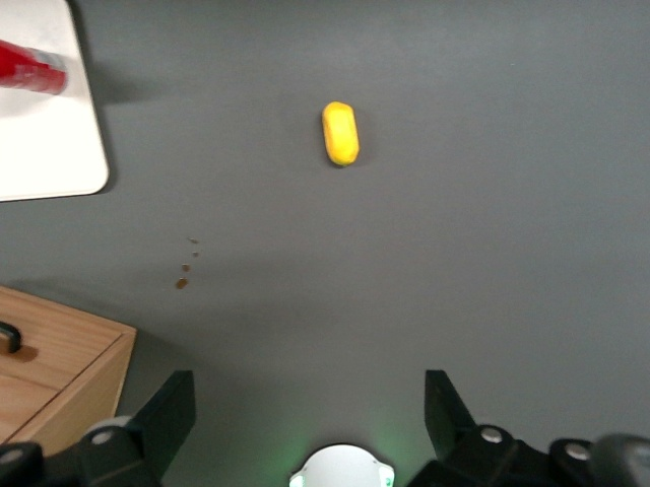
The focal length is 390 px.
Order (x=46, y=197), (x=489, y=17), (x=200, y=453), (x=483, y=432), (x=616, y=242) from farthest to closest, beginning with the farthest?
(x=200, y=453)
(x=616, y=242)
(x=46, y=197)
(x=489, y=17)
(x=483, y=432)

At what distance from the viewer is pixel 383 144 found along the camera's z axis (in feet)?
1.827

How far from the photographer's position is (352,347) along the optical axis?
0.645 meters

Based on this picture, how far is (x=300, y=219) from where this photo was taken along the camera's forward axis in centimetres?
58.4

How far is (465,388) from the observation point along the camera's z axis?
67.2 centimetres

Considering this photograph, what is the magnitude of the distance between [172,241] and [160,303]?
106 mm

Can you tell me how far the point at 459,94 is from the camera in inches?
21.29

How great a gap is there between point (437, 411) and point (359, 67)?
0.501 m

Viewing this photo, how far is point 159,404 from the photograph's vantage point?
114 mm

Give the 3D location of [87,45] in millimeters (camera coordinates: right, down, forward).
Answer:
(-321, -264, 514)

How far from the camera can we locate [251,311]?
0.624 m

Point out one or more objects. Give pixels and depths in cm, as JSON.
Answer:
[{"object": "bottle", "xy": [30, 69], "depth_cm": 44.2}]

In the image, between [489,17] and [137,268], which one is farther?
[137,268]

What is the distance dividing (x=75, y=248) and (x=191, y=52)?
0.338 meters

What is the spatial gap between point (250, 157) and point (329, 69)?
0.163 metres

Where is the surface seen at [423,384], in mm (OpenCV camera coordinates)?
(159, 240, 668)

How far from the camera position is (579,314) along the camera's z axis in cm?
63.8

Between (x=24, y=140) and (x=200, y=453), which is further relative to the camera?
(x=200, y=453)
